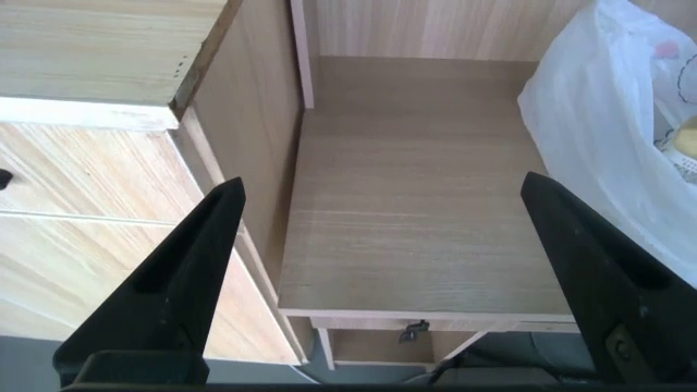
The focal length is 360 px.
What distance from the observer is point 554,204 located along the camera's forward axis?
108 millimetres

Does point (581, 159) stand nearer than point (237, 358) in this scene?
Yes

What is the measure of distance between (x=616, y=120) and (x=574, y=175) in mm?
94

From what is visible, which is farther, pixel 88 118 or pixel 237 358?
pixel 237 358

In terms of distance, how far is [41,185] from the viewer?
0.997ft

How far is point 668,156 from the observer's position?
400mm

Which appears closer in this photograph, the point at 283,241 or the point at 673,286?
the point at 673,286

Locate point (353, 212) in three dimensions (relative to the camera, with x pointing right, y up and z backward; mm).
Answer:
(12, -13, -478)

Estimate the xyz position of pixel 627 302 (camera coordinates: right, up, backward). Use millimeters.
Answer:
(63, -22, -80)

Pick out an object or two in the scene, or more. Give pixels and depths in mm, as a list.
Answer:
- bag (621, 142): 381 mm

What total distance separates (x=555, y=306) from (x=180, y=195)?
41.5 cm

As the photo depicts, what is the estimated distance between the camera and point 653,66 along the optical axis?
502 mm

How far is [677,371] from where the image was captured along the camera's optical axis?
70mm

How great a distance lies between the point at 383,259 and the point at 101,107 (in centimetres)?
32.2

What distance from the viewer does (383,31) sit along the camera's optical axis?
2.045ft

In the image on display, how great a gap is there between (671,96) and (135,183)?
0.659 meters

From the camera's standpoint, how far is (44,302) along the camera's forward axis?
605mm

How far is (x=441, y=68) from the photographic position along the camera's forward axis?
65.2 cm
